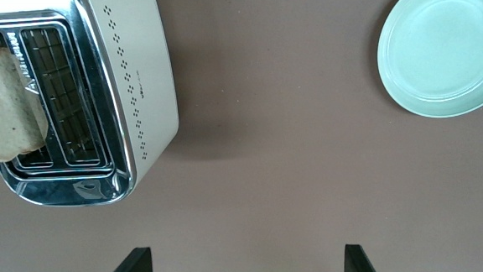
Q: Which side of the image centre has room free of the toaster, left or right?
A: Right.
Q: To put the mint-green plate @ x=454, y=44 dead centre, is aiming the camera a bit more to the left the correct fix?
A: No.
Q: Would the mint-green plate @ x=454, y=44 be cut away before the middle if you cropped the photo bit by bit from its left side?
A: No.
